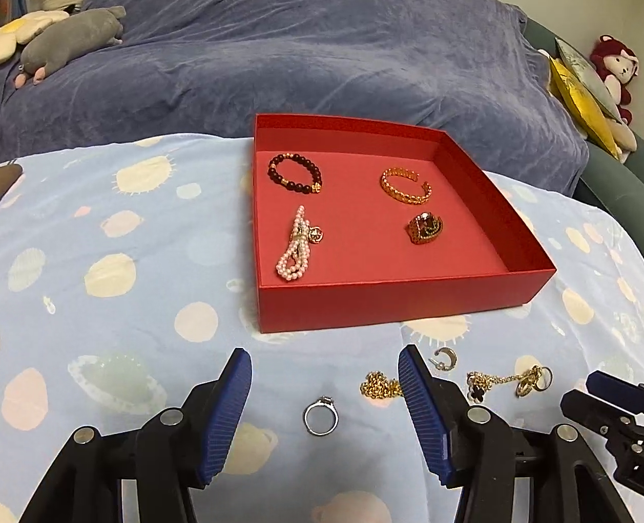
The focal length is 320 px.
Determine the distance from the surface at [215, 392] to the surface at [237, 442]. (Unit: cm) It's about 8.7cm.
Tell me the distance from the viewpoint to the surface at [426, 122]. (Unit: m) The camera is 0.779m from the surface at [426, 122].
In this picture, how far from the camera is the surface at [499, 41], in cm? It's about 100.5cm away.
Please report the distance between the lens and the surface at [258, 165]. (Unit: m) 0.335m, roughly.
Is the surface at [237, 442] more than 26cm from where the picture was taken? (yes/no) No
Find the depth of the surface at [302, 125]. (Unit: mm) Estimated at 341mm.
